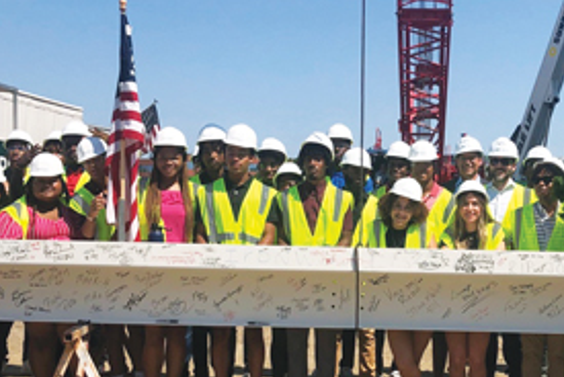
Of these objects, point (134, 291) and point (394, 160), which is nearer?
point (134, 291)

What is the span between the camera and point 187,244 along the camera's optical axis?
553 cm

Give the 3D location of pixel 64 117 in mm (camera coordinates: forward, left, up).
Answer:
(14907, 3806, 1242)

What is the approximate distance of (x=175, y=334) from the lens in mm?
6085

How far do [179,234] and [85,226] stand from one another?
2.72 feet

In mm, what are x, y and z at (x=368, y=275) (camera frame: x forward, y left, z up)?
(5524, -609, -616)

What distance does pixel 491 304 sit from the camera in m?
5.40

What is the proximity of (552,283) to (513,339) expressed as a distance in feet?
4.16

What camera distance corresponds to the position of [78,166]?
7.72m

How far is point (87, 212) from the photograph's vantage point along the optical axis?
6.62 meters

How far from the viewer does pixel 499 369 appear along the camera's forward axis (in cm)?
780

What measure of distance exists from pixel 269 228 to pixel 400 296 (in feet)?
3.76

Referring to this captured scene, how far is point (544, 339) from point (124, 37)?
400cm

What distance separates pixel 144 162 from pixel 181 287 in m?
1.95

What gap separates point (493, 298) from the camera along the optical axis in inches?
212

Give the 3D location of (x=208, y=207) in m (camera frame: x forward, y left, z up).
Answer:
(6.04, 0.53, -0.15)

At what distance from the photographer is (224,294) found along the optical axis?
573cm

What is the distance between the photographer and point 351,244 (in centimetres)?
612

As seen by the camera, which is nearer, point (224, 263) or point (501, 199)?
point (224, 263)

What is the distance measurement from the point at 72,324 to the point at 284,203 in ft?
6.28

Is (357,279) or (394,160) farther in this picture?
(394,160)
